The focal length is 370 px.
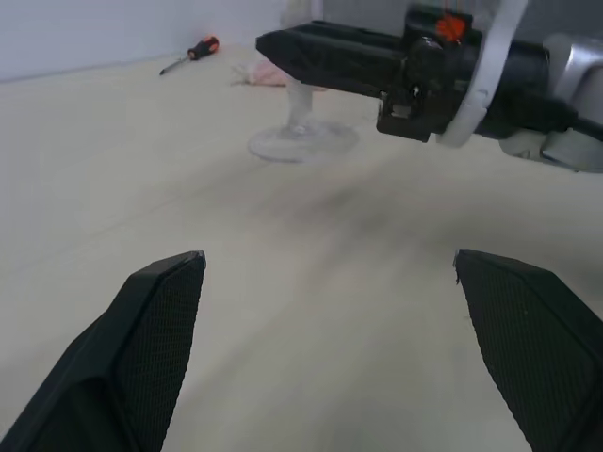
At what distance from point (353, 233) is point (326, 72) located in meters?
0.14

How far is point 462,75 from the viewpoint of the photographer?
17.1cm

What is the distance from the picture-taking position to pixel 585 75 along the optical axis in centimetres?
17.4

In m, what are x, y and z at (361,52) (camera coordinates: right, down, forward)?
(0.028, -0.083, 0.178)

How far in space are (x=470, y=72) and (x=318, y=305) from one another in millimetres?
156

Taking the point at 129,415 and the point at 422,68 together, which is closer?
the point at 129,415

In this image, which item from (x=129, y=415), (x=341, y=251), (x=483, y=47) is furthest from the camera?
(x=341, y=251)

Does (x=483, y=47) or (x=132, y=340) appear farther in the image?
(x=483, y=47)

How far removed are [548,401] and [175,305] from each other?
0.244 feet

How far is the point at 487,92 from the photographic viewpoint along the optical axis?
169 millimetres

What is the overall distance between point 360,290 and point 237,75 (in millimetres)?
502

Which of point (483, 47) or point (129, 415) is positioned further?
point (483, 47)

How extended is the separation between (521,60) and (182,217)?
253 mm

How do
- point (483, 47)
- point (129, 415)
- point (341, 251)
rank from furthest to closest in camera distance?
point (341, 251) → point (483, 47) → point (129, 415)

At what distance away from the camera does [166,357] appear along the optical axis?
2.90 inches

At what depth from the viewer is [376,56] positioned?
0.18 metres

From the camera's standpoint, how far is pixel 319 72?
189 millimetres

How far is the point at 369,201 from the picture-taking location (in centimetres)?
33.8

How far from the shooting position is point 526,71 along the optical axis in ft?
0.58

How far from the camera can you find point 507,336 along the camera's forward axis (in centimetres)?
7.9

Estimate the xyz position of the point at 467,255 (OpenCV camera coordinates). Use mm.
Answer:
(43, 8, 99)

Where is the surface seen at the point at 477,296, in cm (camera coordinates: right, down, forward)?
(4.3, 1.8, 9.2)

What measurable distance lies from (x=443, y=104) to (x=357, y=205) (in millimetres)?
160
